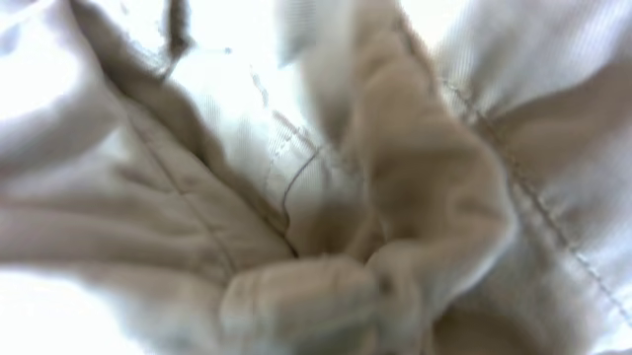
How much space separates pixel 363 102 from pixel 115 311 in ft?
0.27

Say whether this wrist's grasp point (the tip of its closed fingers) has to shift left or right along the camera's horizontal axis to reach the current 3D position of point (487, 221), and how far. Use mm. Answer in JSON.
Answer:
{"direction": "right", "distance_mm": 41}

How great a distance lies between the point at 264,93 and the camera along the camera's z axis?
0.10m

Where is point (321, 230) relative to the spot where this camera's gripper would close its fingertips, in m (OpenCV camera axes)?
(0.002, -0.017, 0.005)

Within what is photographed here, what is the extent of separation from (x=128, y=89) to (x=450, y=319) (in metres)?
0.14

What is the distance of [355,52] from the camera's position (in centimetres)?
8.9

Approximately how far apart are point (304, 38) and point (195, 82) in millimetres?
43

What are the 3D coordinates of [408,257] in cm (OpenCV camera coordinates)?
(2.2, 1.9, 7.6)

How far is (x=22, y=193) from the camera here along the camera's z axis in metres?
0.10

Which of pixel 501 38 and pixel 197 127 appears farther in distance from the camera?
pixel 197 127

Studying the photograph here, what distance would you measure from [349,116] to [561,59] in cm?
5.3

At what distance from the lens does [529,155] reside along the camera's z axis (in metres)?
0.08

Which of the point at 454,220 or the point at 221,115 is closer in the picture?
the point at 454,220

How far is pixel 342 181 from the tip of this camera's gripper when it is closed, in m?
0.03

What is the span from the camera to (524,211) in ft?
0.26

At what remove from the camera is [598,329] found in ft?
0.27

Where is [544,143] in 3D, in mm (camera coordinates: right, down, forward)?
(55, -9, 78)

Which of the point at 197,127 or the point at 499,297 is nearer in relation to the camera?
the point at 499,297

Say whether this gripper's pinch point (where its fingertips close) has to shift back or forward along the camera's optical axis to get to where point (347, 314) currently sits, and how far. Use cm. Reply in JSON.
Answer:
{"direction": "back", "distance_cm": 2.5}

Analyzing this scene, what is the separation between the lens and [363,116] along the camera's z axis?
8.8 centimetres

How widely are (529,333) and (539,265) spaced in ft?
0.06

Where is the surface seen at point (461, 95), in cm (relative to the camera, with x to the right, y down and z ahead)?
(3.8, -2.2, 8.4)

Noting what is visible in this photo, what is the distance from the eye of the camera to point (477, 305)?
0.09 meters

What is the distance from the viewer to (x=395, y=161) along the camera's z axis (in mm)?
84

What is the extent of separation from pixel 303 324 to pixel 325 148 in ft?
0.16
